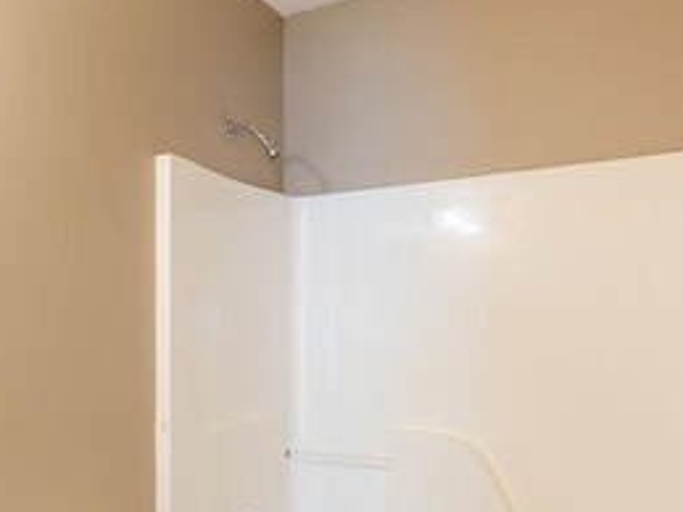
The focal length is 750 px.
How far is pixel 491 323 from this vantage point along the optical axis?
2.22m

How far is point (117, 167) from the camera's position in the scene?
171 cm

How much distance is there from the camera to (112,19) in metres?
1.75

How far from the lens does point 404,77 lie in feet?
8.09

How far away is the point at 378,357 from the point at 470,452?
373 millimetres

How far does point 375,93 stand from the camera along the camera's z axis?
249 cm

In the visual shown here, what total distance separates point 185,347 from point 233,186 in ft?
1.68

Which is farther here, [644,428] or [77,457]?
[644,428]

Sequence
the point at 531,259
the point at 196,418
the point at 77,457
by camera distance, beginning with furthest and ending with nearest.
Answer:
the point at 531,259 > the point at 196,418 > the point at 77,457

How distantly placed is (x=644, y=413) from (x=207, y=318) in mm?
1133

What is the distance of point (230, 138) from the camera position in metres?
2.25

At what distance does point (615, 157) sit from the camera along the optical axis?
2252mm

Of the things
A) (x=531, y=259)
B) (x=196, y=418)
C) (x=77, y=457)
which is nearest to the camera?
(x=77, y=457)

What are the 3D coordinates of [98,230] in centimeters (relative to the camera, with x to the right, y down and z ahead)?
(-55, -6, 163)

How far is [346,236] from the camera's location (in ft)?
7.88

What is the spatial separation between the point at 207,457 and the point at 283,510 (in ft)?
1.60

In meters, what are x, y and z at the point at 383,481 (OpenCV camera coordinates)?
(0.11, 0.67, 2.25)

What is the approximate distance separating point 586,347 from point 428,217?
551mm

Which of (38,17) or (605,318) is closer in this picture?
(38,17)

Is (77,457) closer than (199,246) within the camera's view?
Yes

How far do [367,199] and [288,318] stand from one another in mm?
435

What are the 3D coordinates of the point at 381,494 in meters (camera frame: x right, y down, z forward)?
(0.11, 0.71, 2.25)

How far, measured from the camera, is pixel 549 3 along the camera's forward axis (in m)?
2.35
